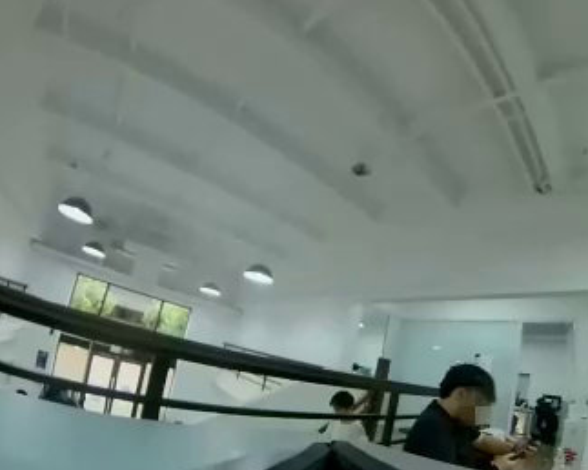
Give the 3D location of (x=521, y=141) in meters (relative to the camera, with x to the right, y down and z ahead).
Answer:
(2.202, -1.070, 2.246)

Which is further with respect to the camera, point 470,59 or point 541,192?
point 541,192

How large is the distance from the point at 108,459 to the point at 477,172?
4.059m

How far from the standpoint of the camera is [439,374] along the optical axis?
410.8 centimetres

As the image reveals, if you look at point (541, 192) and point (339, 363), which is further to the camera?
point (339, 363)

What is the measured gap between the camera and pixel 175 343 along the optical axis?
888 mm

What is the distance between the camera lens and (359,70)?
8.585ft

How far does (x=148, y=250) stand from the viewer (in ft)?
20.821

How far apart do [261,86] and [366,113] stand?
1224 millimetres

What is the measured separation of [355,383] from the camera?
1.269 metres

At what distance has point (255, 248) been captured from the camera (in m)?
6.271

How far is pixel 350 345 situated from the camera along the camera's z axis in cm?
441.1

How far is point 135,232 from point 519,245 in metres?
7.241

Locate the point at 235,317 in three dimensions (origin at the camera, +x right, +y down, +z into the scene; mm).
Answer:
(-1577, 2136, 7030)

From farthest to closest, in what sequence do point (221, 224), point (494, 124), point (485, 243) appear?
1. point (221, 224)
2. point (485, 243)
3. point (494, 124)

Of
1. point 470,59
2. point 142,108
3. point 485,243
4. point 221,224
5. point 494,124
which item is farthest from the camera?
point 221,224

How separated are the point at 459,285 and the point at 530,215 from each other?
1239 millimetres

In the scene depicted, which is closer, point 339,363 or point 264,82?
point 264,82

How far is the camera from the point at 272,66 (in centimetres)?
286.8

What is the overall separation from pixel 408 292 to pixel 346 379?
265.0 centimetres

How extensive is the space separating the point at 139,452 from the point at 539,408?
7499 millimetres

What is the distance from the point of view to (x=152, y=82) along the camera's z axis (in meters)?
3.342

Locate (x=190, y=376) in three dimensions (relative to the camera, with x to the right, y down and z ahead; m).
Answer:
(-2.867, 3.598, 6.534)
